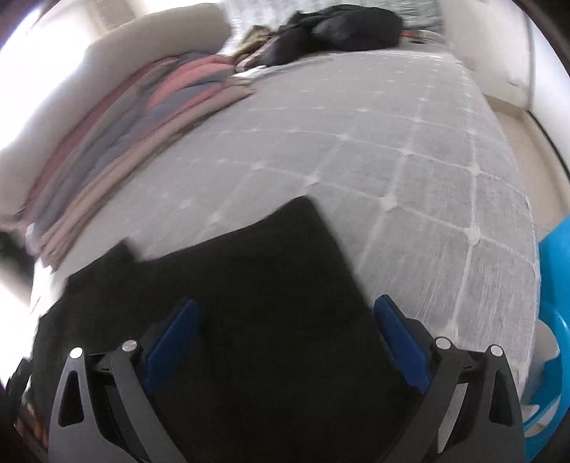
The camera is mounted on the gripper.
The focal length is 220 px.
What's the depth to point column 270, row 406 in mm? Tell me briefly. -> Its depth is about 89mm.
In the actual world, point column 263, row 263 is how far from point column 255, row 284 in mm? Tell me briefly. -> Estimated: 15mm.
how much farther is point column 346, row 130 compared to point column 325, row 288
Measure in mm. Tell me briefly. -> Roughly 101mm farther from the camera.
What depth would a depth sensor at the camera report for point column 263, row 263 in mm? Tell me briefly. -> The camera is 144mm from point column 263, row 263.
Less than 29mm from the camera: is that where point column 442, row 347 is? (Y/N) -> N
what is distance of point column 321, row 183 to the camera
Measure in mm. Tell me briefly. -> Estimated at 185mm.
What's the as-the-crow-flies distance from point column 321, row 183 to point column 442, row 347 in mm? Tell me briefly. -> It's about 156mm.
How far away from the viewer does point column 255, row 284 sit in mm? Tell me briefly. -> That's 136mm.
